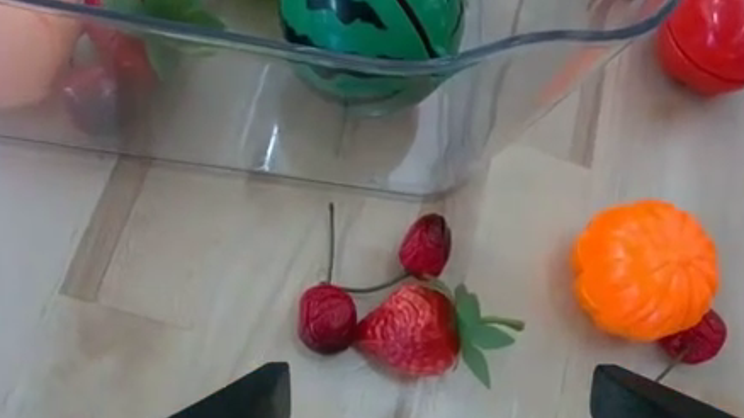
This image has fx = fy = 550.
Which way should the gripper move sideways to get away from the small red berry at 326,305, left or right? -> right
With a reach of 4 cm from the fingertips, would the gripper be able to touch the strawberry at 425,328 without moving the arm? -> no
